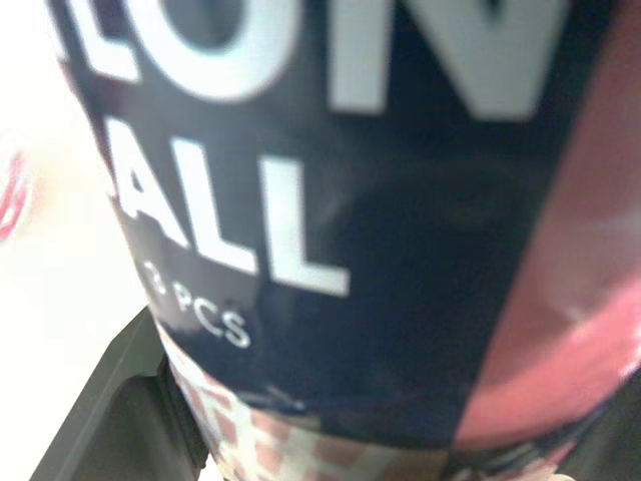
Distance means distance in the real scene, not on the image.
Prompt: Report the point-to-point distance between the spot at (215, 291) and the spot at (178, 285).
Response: The segment joining the spot at (215, 291) and the spot at (178, 285) has a length of 0.8 cm.

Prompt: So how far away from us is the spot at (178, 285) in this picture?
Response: The spot at (178, 285) has a depth from the camera of 6.8 cm.

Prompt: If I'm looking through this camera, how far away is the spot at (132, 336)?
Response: The spot at (132, 336) sits 7.2 cm from the camera.

